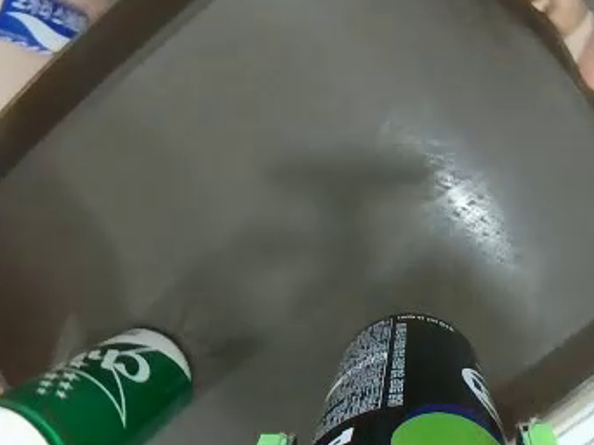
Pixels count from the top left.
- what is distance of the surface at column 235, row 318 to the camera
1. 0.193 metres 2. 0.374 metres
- 2
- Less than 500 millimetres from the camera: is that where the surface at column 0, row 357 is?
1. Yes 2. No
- 1
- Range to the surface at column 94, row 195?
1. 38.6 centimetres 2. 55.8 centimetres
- 1
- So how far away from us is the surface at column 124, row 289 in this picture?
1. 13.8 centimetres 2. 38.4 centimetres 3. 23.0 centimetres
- 2
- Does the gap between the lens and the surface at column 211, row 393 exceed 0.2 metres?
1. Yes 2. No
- 1
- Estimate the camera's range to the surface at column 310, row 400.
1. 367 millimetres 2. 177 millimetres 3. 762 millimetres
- 1
